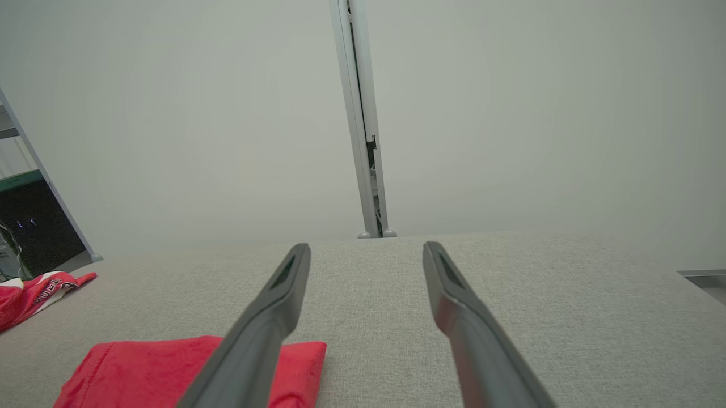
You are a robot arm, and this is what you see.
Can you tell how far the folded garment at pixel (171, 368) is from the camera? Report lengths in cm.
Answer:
22.0 cm
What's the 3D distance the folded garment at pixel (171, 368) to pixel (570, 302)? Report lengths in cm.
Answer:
37.7 cm
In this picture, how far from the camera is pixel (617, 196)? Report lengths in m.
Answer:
0.652 m
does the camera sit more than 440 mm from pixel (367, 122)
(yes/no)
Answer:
yes
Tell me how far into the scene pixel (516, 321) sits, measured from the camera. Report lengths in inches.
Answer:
10.6 in
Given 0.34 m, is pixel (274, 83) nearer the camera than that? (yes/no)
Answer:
no
